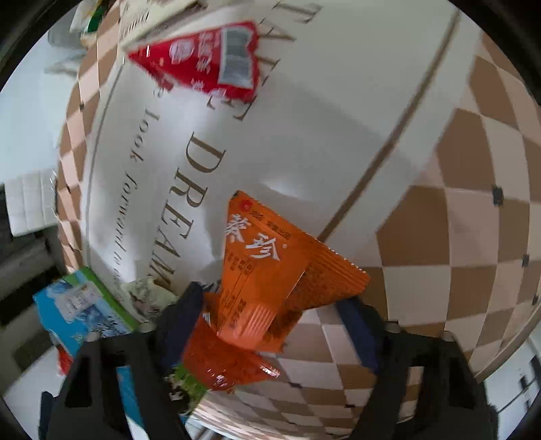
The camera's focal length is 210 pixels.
The scene depth at the surface at (335, 196) is 11.2cm.
The surface at (335, 196) and the surface at (258, 51) sit about 10.2cm from each other.
A straight line from the surface at (407, 189) to the surface at (146, 172) would be 18.4cm long.
The surface at (258, 51) has a depth from the camera of 9.3cm.
The surface at (351, 181) lies at roughly 10.7cm from the camera.
Comparing the surface at (407, 189) and the surface at (96, 209), the smaller distance from the camera belongs to the surface at (407, 189).
